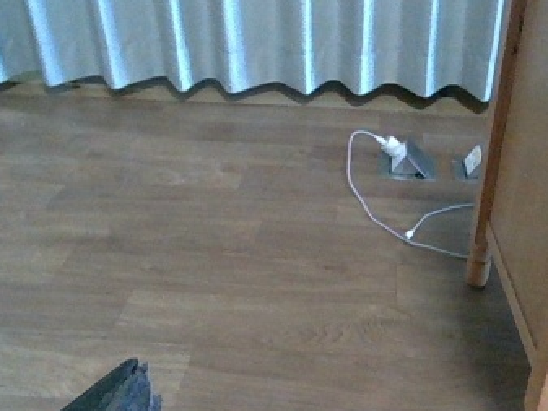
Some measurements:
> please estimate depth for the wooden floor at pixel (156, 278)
108 cm
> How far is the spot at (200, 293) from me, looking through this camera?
103 cm
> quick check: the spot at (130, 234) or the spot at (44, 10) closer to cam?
the spot at (130, 234)
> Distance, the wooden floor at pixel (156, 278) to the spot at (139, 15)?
88 cm
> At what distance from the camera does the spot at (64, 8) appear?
172 cm
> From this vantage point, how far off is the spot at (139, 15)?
171 cm
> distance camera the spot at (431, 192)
130 cm
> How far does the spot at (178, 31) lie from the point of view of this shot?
169 cm
